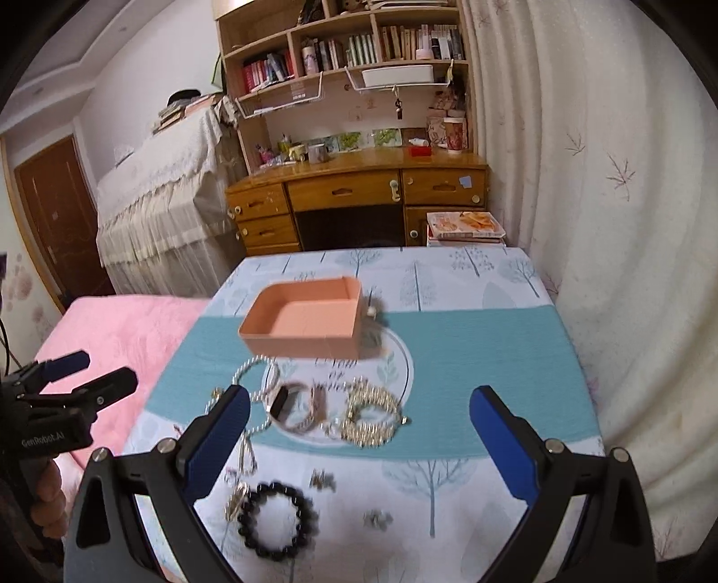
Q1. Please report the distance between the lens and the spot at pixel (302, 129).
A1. About 1340 millimetres.

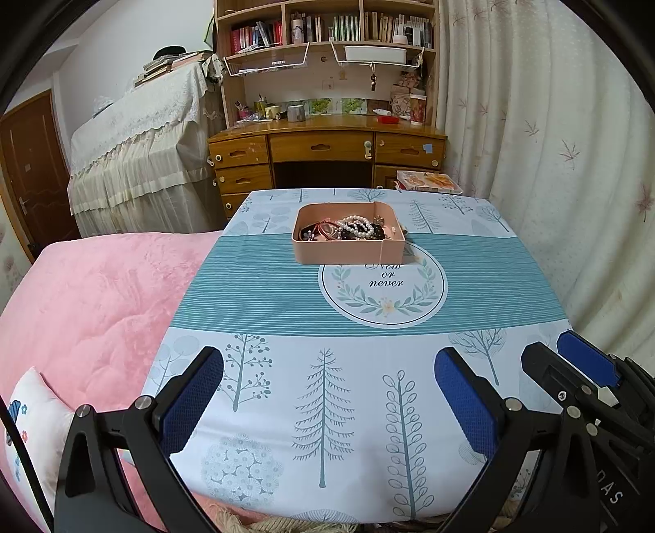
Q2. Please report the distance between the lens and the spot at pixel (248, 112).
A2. About 1265 millimetres.

